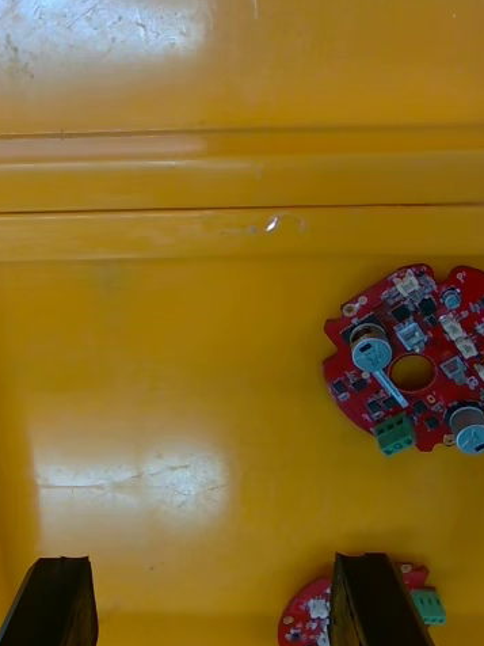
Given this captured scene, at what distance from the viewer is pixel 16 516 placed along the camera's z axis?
0.283 metres

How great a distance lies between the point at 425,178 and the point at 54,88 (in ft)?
0.478

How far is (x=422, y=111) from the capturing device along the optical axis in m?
0.211

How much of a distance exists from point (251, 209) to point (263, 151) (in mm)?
19

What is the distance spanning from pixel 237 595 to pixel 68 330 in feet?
0.593

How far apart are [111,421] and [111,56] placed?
16.3 centimetres

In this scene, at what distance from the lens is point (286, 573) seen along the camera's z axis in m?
0.297

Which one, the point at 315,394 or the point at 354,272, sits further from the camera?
the point at 315,394

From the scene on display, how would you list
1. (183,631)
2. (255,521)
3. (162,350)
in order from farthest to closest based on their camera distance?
(183,631) > (255,521) > (162,350)

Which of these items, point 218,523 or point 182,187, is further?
point 218,523

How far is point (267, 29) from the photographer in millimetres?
199

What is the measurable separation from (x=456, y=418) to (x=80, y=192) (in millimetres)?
189

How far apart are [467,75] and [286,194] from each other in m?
0.104

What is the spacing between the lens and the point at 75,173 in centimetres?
15.0

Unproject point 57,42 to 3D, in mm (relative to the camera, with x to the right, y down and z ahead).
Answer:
(-71, -108, 200)

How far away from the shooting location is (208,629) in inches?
12.33

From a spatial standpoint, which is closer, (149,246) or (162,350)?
(149,246)

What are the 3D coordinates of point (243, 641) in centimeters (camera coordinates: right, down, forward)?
(0.1, 19.0, 31.7)

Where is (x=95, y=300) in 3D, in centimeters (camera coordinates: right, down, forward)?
(-6.6, -1.0, 23.8)

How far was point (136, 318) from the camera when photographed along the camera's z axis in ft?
0.791

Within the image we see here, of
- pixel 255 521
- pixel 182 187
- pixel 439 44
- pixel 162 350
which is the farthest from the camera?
pixel 255 521

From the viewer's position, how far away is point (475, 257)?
0.229 m

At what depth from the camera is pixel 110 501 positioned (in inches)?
11.00
